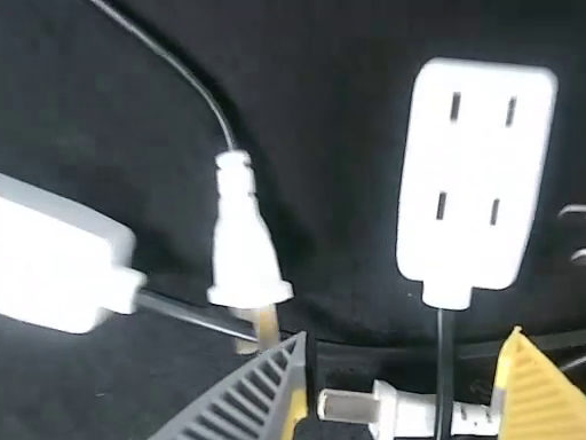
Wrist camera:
If the frame stays fixed, which way must the picture move to put the twin-socket outlet in the centre, left or right?
A: right
B: left
B
Which is nearer to bumping into the bottom border of the picture: the loose plug or the twin-socket outlet?
A: the twin-socket outlet
B: the loose plug
B
Reading the image line by line, starting at the top like a page of text, which of the twin-socket outlet or the loose plug comes earlier?
A: the twin-socket outlet
B: the loose plug
A
